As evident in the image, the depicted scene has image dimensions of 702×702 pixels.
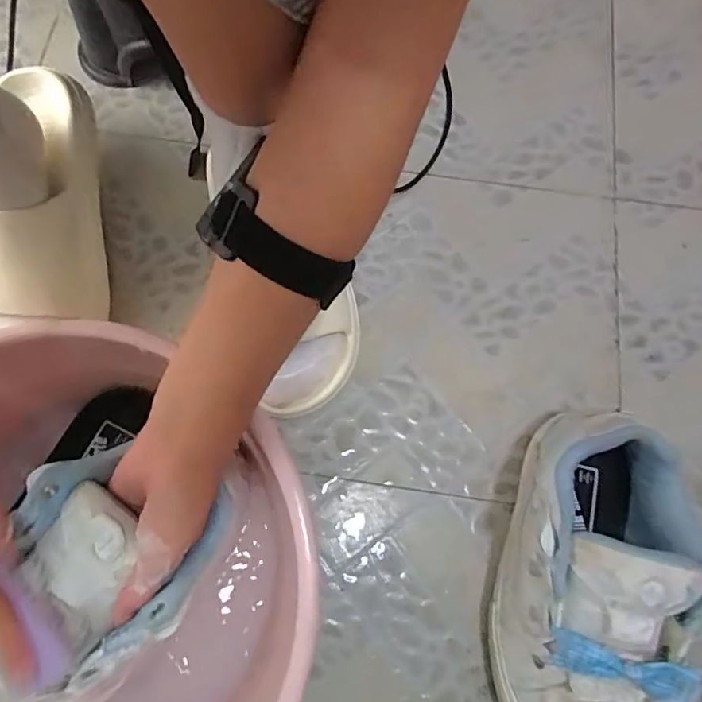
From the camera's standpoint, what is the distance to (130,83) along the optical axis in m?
0.516

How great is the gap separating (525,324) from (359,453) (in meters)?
0.191

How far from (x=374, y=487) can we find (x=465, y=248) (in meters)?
0.241

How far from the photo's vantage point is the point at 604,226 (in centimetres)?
51.2

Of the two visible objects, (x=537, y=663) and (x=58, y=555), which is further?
(x=537, y=663)

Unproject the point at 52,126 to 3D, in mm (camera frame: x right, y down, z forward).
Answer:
(-259, -195, 422)

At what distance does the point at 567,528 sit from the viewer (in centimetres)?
34.5

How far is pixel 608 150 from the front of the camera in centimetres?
53.5

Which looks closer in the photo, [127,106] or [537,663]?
[537,663]

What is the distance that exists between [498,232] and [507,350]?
4.83 inches

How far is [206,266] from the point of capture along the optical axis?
47.6cm

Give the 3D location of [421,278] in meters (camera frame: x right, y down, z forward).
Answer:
(0.065, -0.068, 0.485)

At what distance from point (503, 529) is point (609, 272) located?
0.259m

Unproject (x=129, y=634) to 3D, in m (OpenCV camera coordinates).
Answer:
(-0.127, 0.160, 0.288)

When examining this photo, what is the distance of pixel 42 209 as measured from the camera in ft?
1.309

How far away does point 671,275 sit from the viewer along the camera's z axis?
500mm

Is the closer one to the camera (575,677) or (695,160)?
(575,677)

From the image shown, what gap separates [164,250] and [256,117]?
0.836ft

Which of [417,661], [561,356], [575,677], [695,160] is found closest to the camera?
[575,677]

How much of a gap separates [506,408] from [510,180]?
0.234 meters

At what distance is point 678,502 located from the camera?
1.162 ft

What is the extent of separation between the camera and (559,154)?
540mm

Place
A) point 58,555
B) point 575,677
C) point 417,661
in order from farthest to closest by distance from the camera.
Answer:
point 417,661 → point 575,677 → point 58,555
